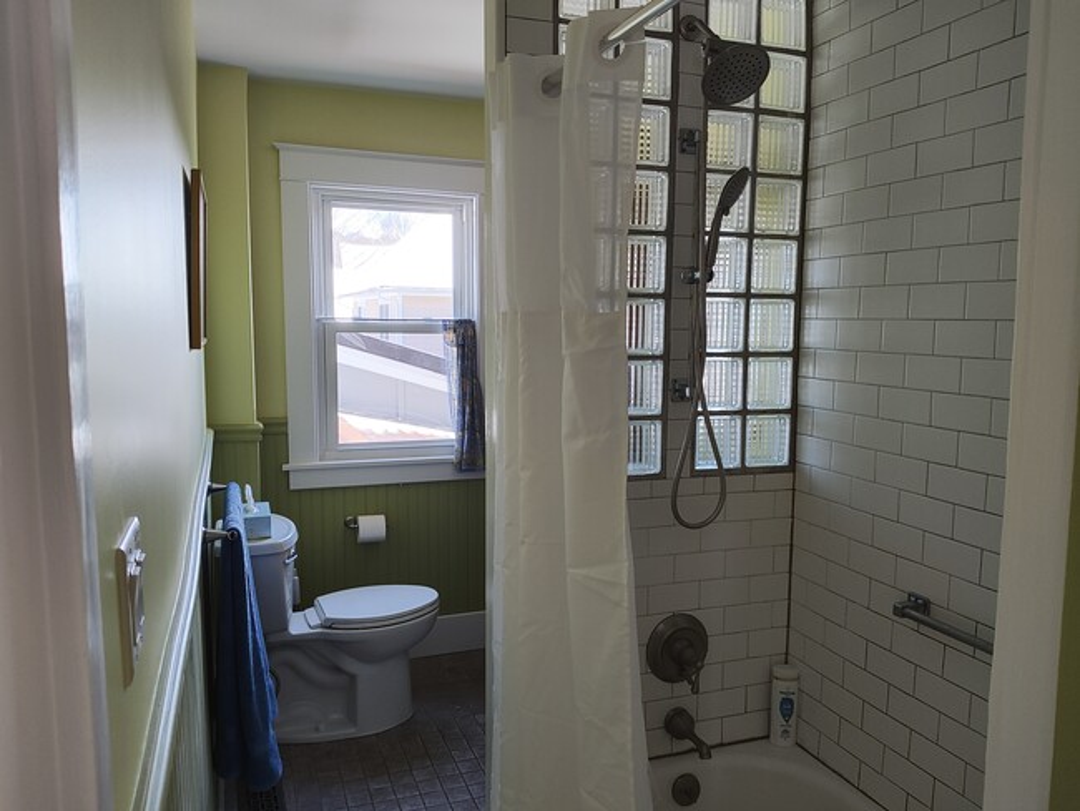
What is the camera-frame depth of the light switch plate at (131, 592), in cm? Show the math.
Edges: (130, 516), (129, 686)
Real size across the view: about 15.6 cm
Size in pixels = sqrt((130 - 129)^2 + (686 - 516)^2) = 170 px
Focal length: about 800 px
Depth = focal length * real size / size in pixels = 800 * 15.6 / 170 = 73.4 cm
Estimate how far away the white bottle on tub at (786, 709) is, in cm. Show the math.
Edges: (785, 663), (783, 746)
Real size across the view: about 24.1 cm
Size in pixels = sqrt((785 - 783)^2 + (746 - 663)^2) = 83 px
Depth = focal length * real size / size in pixels = 800 * 24.1 / 83 = 232.3 cm
